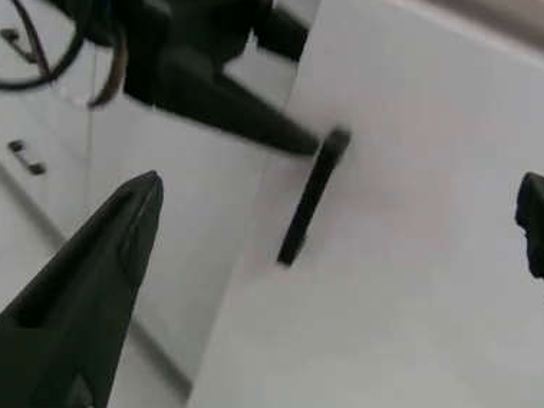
Prompt: Estimate depth: the spot at pixel column 58, row 221. Round it.
Response: Depth: 93 cm.

Prompt: am i right that the spot at pixel column 211, row 85 is further from camera than the spot at pixel column 174, row 388
True or false?
Response: False.

Prompt: Tell me whether the spot at pixel column 155, row 13 is closer to the camera than the spot at pixel column 35, row 158. True or false?
Response: True.

Prompt: Which is closest to the camera between the spot at pixel column 42, row 144 and the spot at pixel column 183, row 15?
Response: The spot at pixel column 183, row 15 is closer to the camera.

Prompt: How far from the spot at pixel column 183, row 15 is the spot at pixel column 35, row 158? Round it.
Response: About 80 cm.

Prompt: Straight-line distance, the spot at pixel column 211, row 85 to the spot at pixel column 155, row 13? Round it.
Response: Best guess: 4 cm.

